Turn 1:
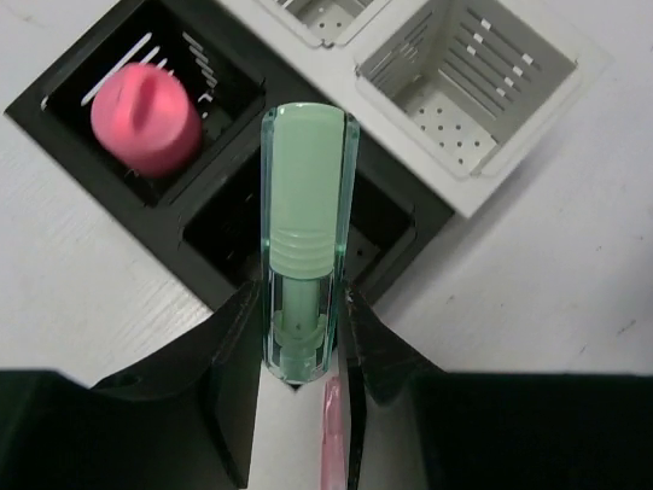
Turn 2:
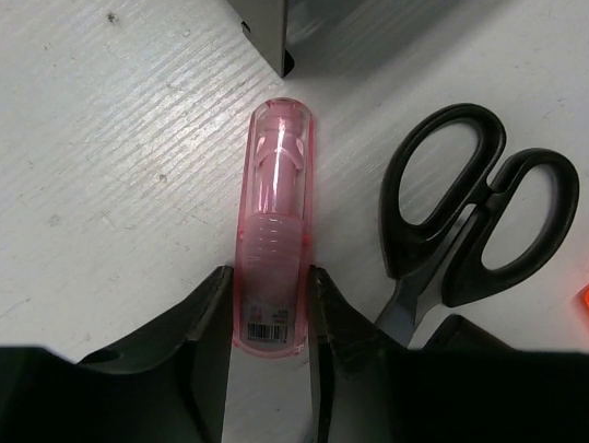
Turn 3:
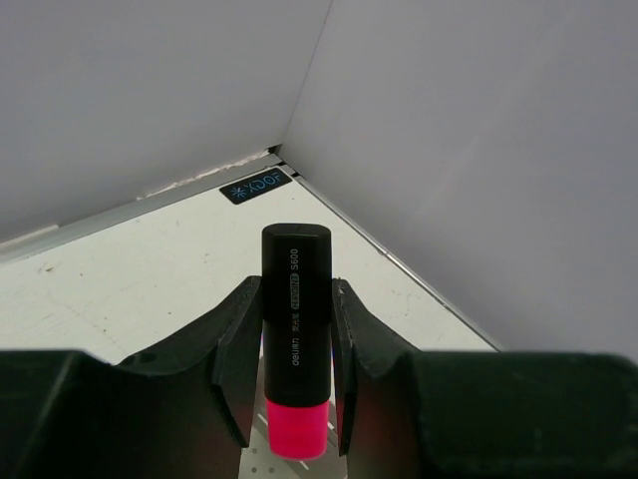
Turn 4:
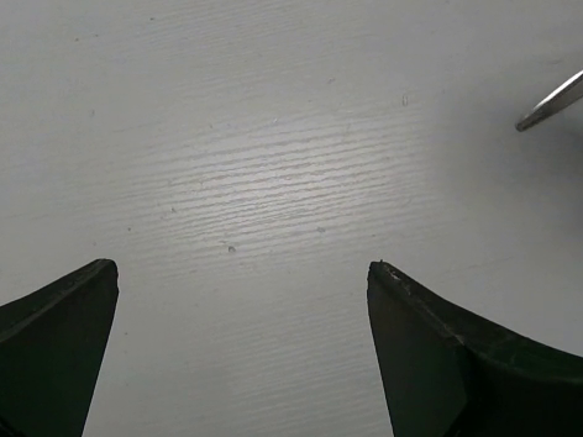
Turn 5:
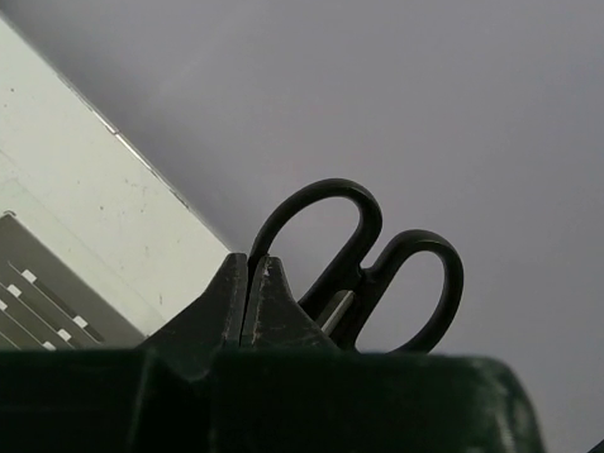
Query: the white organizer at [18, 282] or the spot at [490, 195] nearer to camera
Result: the white organizer at [18, 282]
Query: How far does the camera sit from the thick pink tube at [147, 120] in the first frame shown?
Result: 0.195 m
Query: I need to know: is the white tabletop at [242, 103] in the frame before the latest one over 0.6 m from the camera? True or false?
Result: false
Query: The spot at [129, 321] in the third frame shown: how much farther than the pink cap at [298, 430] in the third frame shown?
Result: 0.193 m
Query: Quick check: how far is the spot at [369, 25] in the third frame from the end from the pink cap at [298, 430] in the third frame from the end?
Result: 0.470 m
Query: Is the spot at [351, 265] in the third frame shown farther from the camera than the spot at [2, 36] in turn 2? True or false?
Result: true
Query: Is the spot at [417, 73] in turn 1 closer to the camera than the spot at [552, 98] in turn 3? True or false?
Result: true
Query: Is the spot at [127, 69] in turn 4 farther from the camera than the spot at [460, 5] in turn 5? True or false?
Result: false
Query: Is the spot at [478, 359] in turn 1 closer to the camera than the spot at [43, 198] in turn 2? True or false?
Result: false
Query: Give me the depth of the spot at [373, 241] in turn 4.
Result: 0.290 m
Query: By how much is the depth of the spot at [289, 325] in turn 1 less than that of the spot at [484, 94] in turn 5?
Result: 0.338 m
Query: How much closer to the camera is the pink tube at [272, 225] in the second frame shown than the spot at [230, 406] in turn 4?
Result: 0.127 m
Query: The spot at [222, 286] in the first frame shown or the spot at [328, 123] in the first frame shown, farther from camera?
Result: the spot at [222, 286] in the first frame shown
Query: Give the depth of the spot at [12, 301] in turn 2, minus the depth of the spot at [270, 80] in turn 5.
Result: -0.342 m
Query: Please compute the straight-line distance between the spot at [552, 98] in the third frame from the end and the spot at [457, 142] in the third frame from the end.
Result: 0.104 m
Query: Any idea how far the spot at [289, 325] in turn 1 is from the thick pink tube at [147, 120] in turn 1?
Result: 0.115 m
